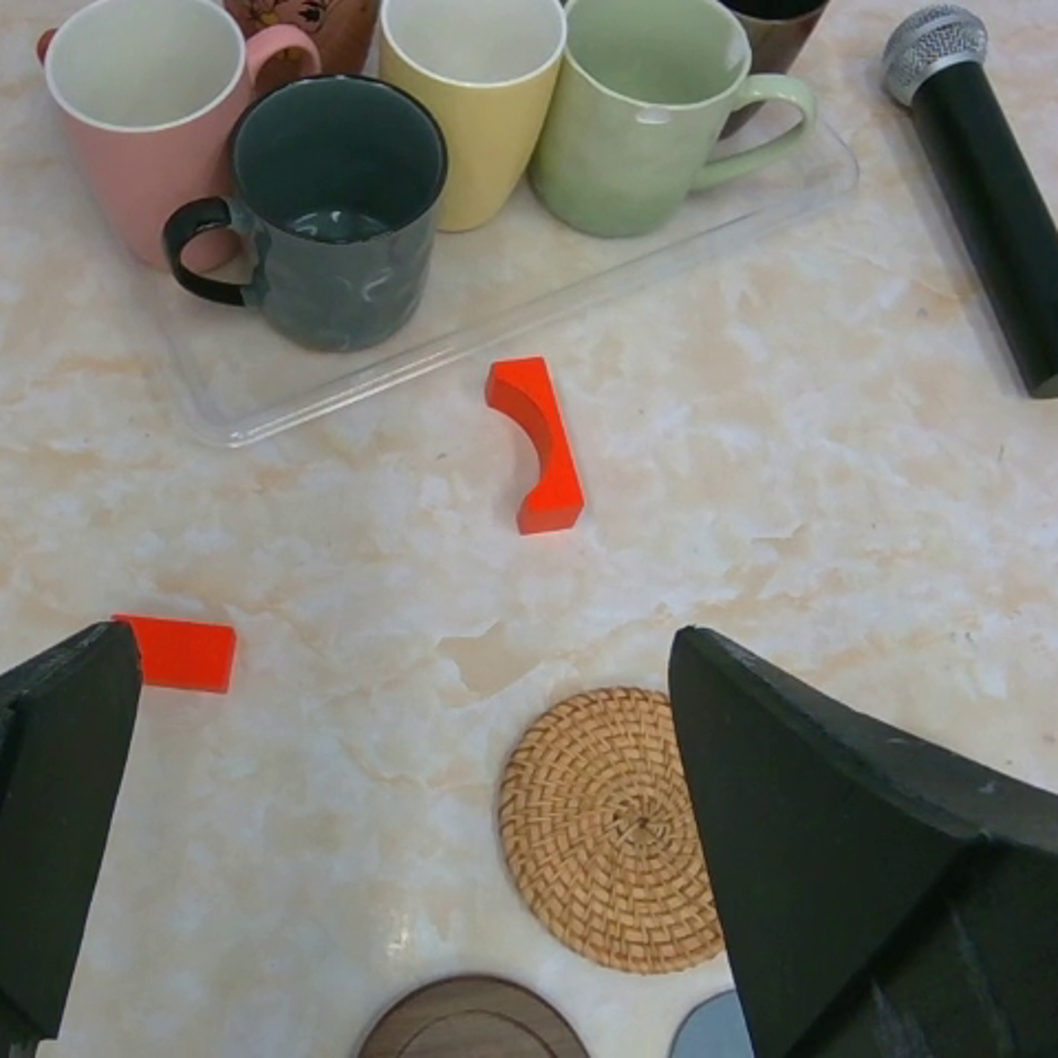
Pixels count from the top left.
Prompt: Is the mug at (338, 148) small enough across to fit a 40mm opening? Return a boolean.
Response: False

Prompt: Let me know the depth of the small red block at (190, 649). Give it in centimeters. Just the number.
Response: 38.1

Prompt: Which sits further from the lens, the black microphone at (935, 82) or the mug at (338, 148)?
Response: black microphone

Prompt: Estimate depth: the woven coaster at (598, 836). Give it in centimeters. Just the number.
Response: 36.6

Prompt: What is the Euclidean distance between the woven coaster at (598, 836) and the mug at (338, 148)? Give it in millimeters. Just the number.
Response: 316

